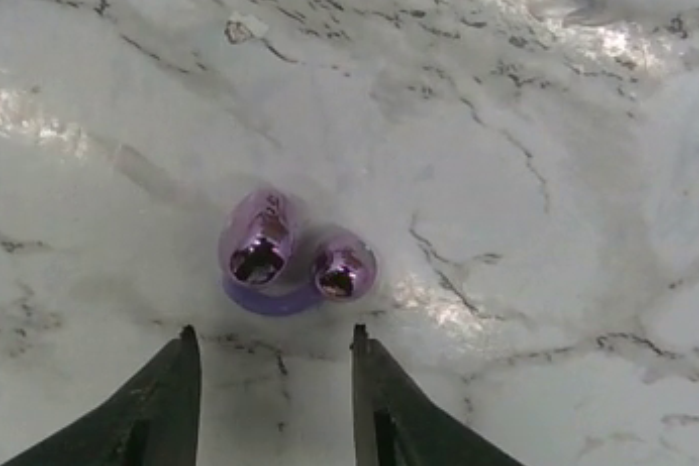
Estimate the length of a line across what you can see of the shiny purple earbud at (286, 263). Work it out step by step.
Physical span ≈ 2.8 cm
Edges: (225, 229), (350, 299)
Span in the image = √((350 − 225)² + (299 − 229)²) = 143 px
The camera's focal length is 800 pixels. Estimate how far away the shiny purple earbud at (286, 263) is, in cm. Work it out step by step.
Distance from the camera = focal length × physical span ÷ span in the image = 800 × 2.8 ÷ 143 = 15.7 cm
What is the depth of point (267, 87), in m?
0.15
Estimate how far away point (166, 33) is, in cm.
14.2
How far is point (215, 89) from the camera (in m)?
0.15
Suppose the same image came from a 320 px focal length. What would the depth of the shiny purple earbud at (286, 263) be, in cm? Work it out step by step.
Distance from the camera = focal length × physical span ÷ span in the image = 320 × 2.8 ÷ 143 = 6.3 cm
